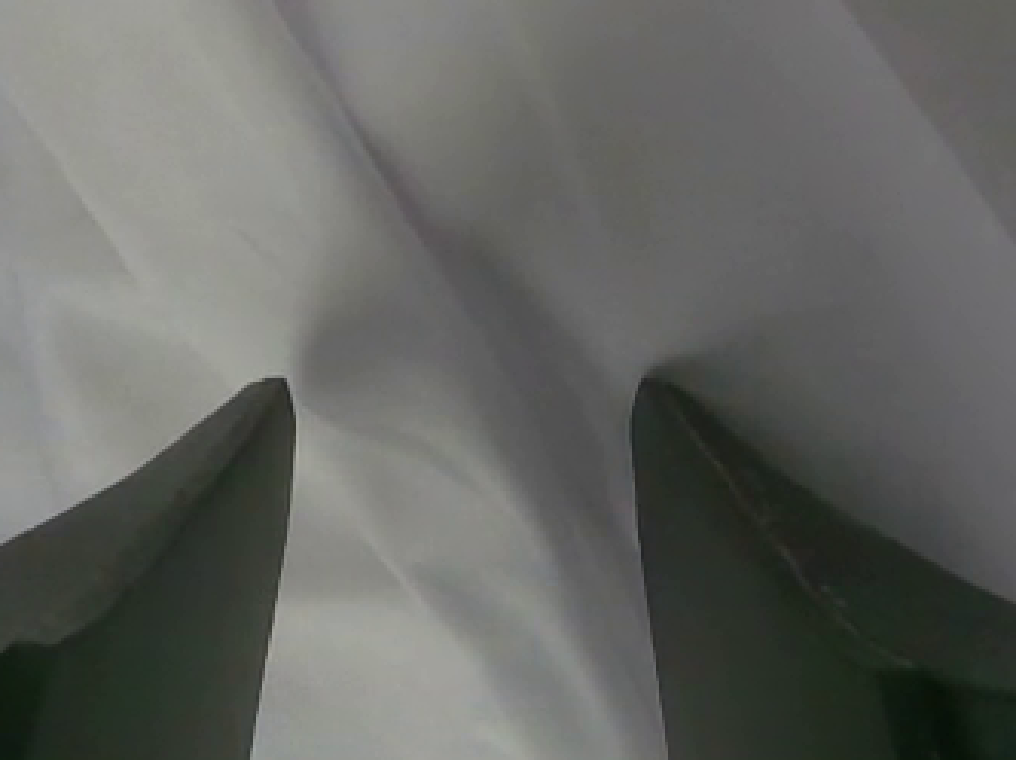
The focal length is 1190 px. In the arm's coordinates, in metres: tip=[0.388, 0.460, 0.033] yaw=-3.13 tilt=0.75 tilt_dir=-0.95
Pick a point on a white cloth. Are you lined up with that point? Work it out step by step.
White cloth: at (266, 22)
Where the gripper would land if it went straight down: (509, 384)
Error right in the image ≈ -0.037 m
Error up in the image ≈ 0.047 m
Image right, in the arm's axes = (cos(yaw), sin(yaw)) = (cos(-3.13), sin(-3.13)) = (-1.000, -0.012)
Image up, in the arm's axes = (-sin(yaw), cos(yaw)) = (0.012, -1.000)
Move = error right · image right + error up · image up = -0.037 · (-1.000, -0.012) + 0.047 · (0.012, -1.000) = (0.038, -0.047) m
Target = tip + move = (0.388, 0.460) + (0.038, -0.047) = (0.426, 0.413) m
Length of the move = √(0.038² + (-0.047)²) = 0.060 m
Lined up (within 0.02 m)? 0.060 ≥ 0.02, so no
